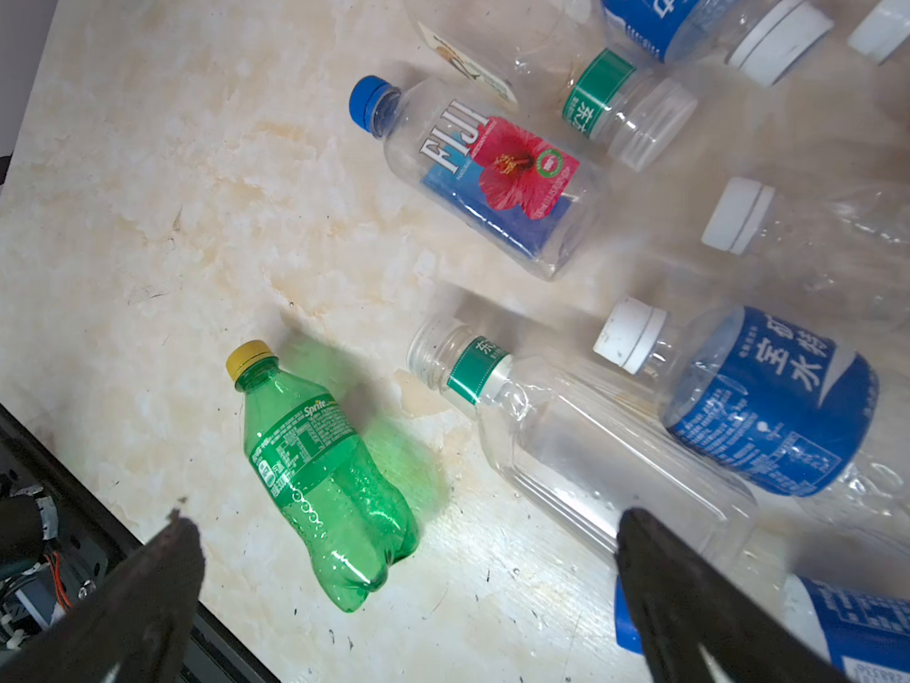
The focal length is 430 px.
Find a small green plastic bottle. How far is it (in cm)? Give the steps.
Pixel: (347, 512)
Endpoints: (248, 342), (384, 580)
Apparent size = √((384 - 248)² + (580 - 342)²) = 274 px
True size ≈ 15.8 cm
Distance = focal length × true size / apparent size = 430 × 15.8 / 274 = 24.8 cm
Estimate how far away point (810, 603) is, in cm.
16.8
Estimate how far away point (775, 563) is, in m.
0.20
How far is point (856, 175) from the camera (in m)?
0.20
